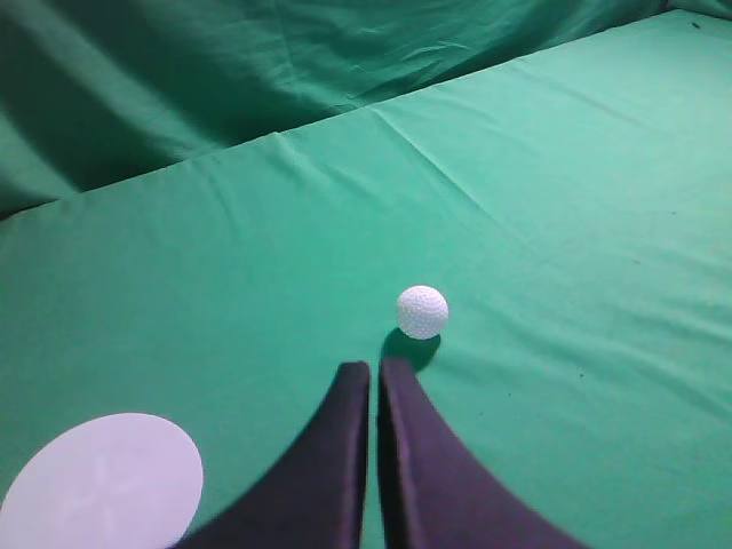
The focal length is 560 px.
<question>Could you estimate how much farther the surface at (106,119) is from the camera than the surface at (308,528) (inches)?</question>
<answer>23.2</answer>
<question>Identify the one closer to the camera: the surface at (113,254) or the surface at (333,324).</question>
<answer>surface at (333,324)</answer>
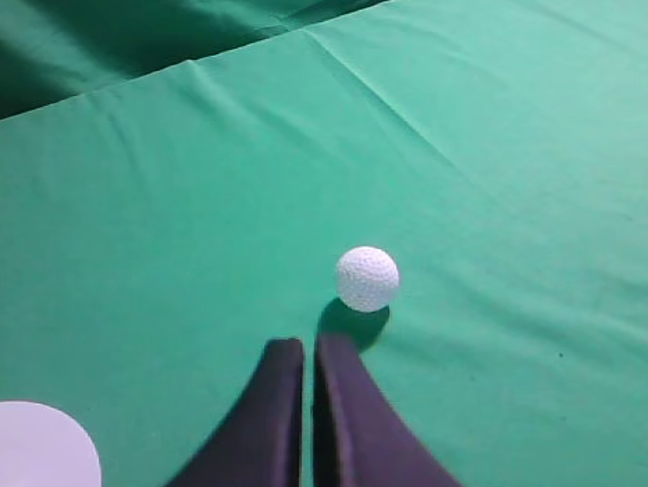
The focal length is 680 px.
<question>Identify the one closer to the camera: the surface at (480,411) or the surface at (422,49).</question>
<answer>surface at (480,411)</answer>
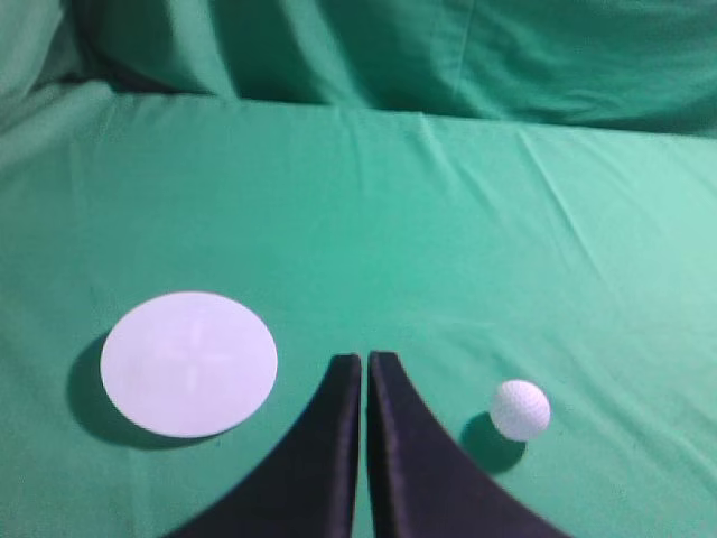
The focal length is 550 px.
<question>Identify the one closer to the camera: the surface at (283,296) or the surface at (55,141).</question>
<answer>surface at (283,296)</answer>
